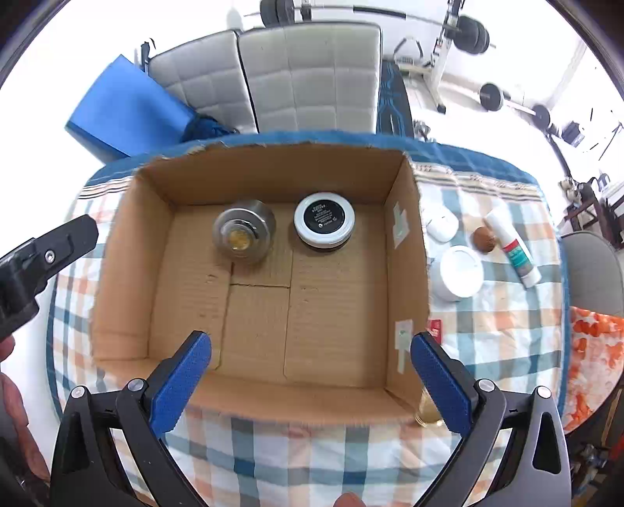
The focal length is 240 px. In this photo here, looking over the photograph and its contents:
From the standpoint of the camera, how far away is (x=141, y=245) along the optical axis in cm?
25.3

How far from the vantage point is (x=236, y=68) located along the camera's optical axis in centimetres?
52.8

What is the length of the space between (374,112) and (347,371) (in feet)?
2.306

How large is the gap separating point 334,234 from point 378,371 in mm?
160

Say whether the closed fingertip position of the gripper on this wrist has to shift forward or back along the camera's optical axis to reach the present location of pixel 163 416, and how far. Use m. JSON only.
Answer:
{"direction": "back", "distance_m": 0.070}

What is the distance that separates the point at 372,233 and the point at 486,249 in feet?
0.563

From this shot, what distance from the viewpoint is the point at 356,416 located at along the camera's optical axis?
0.542 feet

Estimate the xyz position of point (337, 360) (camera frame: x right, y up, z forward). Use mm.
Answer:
(31, -105, 250)

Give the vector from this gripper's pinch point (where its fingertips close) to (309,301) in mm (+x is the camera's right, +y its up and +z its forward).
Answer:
(-1, -5, 143)

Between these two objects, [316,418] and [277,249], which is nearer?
[316,418]

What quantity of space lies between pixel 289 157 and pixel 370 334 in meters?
0.207

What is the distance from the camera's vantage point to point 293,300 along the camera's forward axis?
10.79 inches

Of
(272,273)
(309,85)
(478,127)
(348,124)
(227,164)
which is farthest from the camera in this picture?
(478,127)

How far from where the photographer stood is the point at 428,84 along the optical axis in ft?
4.382

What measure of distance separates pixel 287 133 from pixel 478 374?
450mm

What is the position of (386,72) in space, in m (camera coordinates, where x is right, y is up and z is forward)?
(0.506, 1.263, 1.141)

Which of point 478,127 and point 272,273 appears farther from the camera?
point 478,127

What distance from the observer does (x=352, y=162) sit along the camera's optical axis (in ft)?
0.738

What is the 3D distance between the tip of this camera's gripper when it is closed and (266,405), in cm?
11.4

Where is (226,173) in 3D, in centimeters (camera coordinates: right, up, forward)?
(-9.4, 10.3, 24.6)

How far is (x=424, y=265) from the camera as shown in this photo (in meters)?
0.181

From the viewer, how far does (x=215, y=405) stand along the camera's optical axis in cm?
17.2

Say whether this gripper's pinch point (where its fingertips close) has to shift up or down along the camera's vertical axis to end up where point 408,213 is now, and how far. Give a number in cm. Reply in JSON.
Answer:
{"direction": "up", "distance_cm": 8.6}

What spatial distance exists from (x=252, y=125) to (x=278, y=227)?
0.650 meters

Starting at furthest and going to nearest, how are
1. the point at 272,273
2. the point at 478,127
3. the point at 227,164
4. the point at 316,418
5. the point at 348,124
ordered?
1. the point at 478,127
2. the point at 348,124
3. the point at 272,273
4. the point at 227,164
5. the point at 316,418

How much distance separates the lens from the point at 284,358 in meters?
0.255

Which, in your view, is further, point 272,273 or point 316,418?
point 272,273
